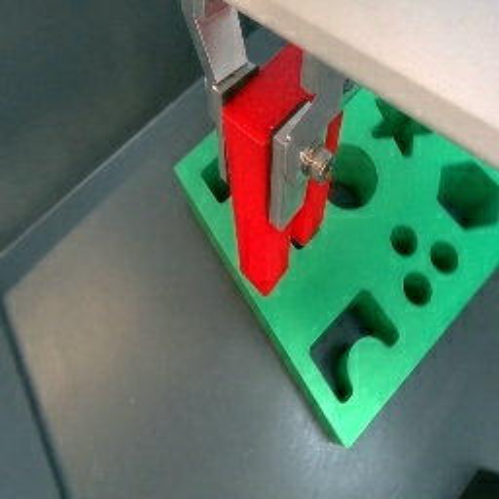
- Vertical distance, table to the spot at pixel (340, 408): 0.049 m
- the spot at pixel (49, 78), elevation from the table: 0.089 m
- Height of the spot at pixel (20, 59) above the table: 0.110 m
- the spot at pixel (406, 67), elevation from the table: 0.236 m
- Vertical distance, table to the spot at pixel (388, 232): 0.049 m
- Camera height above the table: 0.286 m
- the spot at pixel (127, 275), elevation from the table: 0.000 m
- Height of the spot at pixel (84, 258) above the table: 0.000 m
